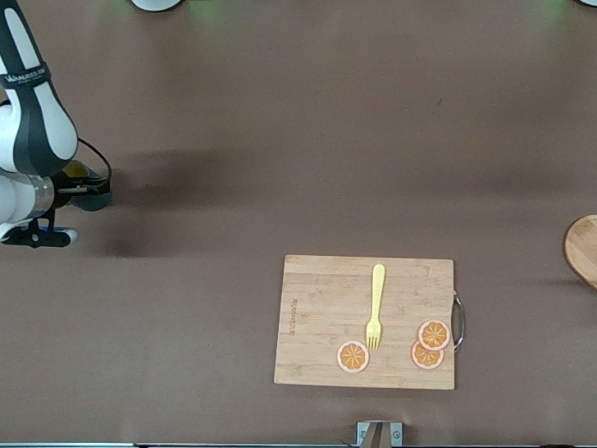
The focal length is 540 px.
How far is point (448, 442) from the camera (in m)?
0.95
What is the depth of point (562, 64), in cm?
121.5
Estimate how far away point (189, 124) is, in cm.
119.1
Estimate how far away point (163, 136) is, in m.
1.18
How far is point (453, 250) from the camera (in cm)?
107.9
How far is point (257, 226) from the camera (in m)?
1.10
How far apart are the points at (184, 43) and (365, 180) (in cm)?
54.5
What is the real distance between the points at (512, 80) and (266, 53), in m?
0.56
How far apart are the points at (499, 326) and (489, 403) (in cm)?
13.6
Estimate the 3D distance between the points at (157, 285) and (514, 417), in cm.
71.6
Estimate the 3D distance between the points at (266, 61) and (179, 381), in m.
0.69
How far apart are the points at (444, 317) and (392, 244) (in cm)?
17.3
